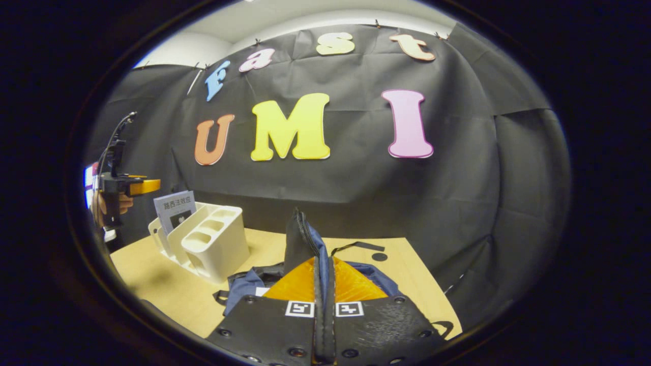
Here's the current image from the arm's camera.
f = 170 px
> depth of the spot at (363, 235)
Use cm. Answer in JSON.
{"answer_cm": 66.5}
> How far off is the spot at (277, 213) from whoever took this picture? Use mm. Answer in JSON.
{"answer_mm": 696}
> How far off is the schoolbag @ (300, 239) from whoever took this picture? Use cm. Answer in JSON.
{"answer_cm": 16.5}
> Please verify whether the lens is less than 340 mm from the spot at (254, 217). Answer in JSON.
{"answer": false}
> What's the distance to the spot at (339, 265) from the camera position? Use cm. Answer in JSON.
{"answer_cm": 12.3}
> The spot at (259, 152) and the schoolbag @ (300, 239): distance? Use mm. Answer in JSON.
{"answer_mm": 626}
